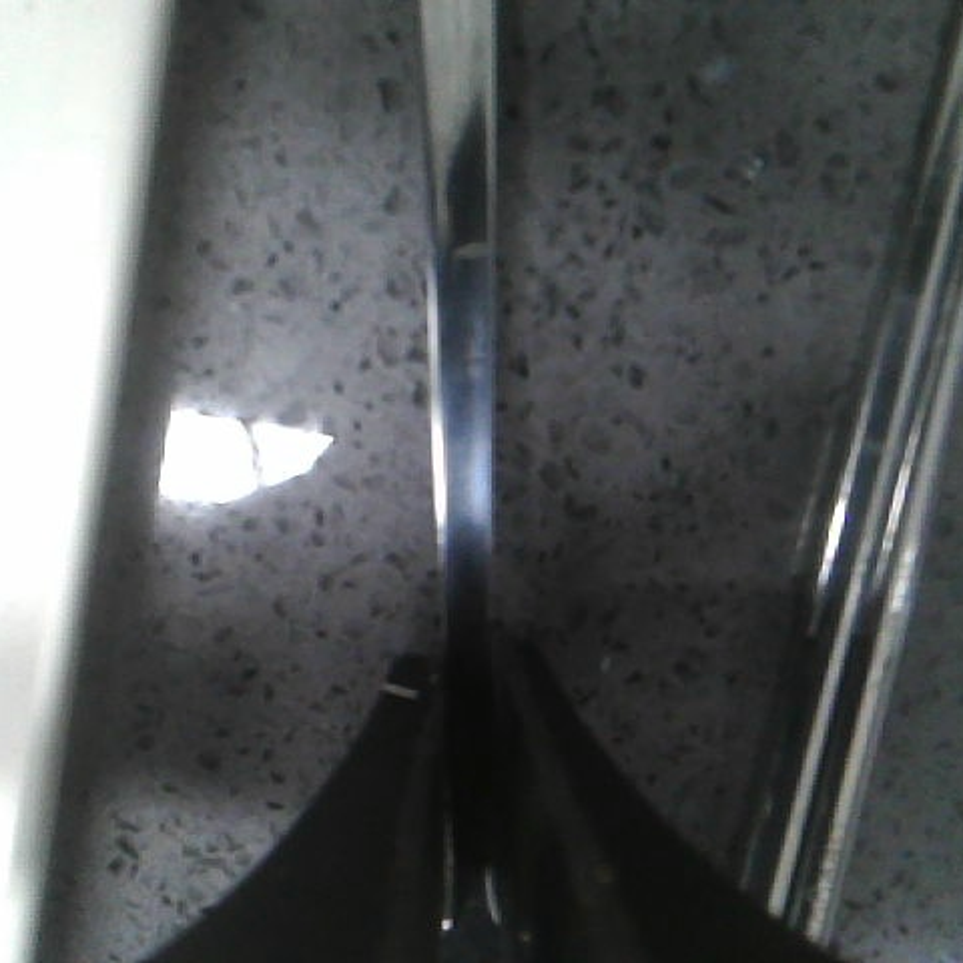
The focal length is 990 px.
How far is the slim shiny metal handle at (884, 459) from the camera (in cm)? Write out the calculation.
Real span ≈ 1.2 cm
Endpoints: (845, 450), (937, 471)
Apparent span = sqrt((937 - 845)^2 + (471 - 450)^2) = 94 px
Distance = focal length * real span / apparent span = 990 * 1.2 / 94 = 12.6 cm
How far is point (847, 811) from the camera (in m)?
0.130
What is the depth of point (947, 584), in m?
0.125
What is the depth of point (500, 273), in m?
0.115
